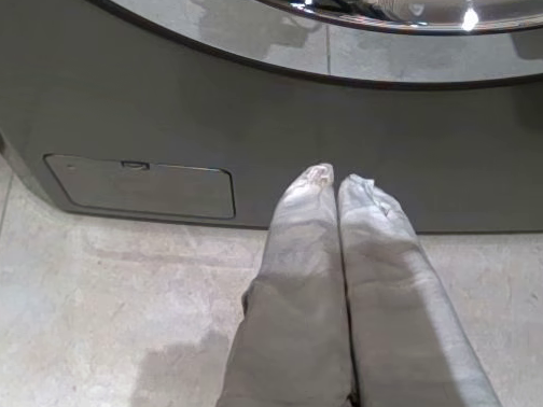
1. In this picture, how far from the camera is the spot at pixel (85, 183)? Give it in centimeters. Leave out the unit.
67.0
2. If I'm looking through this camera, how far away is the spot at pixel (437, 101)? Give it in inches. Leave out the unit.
19.6
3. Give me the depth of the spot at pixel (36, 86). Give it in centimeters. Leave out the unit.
51.6
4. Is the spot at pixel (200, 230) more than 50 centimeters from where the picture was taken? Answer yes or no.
Yes.
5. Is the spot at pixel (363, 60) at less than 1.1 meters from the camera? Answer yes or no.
Yes.
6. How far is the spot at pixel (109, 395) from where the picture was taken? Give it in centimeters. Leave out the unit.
69.3
